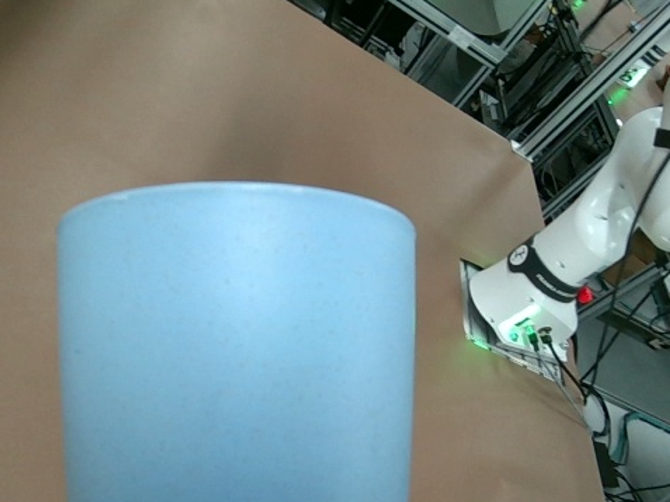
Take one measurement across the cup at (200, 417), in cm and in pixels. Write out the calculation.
Physical span ~ 7.2 cm
Edges: (63, 417), (411, 417)
Span in pixels = 411 - 63 = 348 px
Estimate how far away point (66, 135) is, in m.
0.755
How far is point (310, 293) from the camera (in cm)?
9.7
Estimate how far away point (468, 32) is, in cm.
186.0
